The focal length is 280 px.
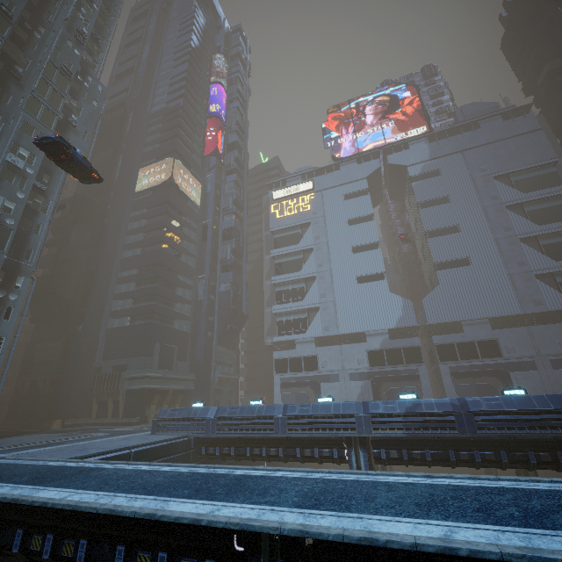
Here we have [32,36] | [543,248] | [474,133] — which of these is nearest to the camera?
[32,36]

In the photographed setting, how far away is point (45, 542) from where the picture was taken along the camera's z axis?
815cm

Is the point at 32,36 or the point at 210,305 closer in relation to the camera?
the point at 32,36

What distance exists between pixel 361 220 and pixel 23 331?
65.5m

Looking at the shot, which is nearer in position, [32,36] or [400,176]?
[32,36]

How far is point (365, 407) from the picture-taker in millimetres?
19609

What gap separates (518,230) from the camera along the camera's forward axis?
141ft

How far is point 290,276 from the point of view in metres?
54.4

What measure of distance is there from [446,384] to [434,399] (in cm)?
2566

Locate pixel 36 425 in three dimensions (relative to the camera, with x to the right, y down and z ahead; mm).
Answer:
(-32310, 19085, 37125)

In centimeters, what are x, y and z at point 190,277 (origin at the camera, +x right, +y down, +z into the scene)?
(-1636, -56, 5106)

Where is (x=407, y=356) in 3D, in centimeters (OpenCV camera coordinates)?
(1906, 1149, 4250)

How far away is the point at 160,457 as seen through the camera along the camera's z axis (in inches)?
768

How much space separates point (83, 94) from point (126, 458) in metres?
44.1

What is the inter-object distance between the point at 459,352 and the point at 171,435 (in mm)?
38882

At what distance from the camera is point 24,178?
27.4m

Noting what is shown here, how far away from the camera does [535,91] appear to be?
2122 inches

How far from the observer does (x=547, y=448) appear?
51.9ft

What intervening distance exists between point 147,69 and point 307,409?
79412 millimetres

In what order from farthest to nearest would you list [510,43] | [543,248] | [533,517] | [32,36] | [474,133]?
1. [510,43]
2. [474,133]
3. [543,248]
4. [32,36]
5. [533,517]

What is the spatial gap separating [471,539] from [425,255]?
54.8m

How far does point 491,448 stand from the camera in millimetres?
16750

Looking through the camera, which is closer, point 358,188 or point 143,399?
point 143,399
